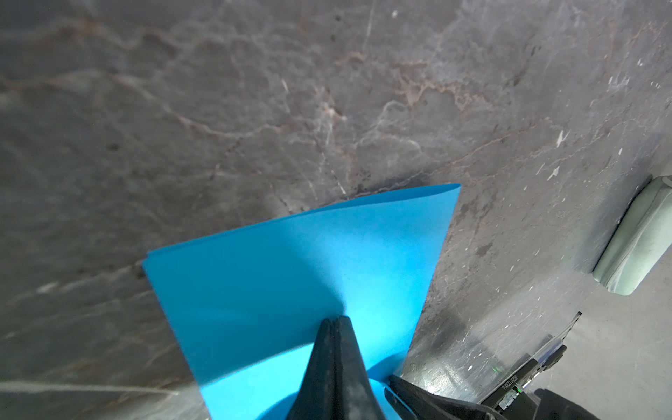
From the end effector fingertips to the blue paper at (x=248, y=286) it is 4 centimeters.
